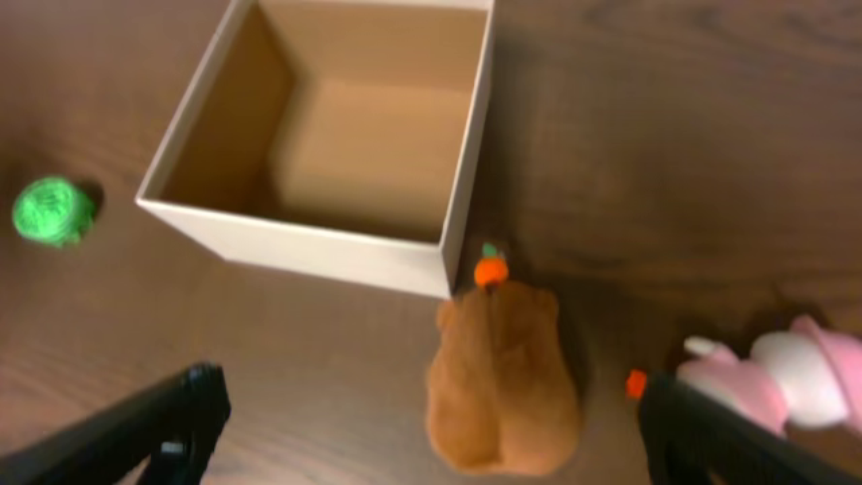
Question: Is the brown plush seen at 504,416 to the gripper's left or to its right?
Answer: Hmm, right.

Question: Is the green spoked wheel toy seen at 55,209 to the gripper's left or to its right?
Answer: Hmm, left.

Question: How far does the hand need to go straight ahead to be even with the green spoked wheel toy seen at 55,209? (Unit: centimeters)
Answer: 25.2 cm ahead.

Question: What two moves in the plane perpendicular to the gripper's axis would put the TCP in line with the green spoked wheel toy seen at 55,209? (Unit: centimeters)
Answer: Go 29.9 cm left and 5.0 cm down.

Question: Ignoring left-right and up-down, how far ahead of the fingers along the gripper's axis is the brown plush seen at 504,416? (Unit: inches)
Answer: 3.3 in in the pointing direction.

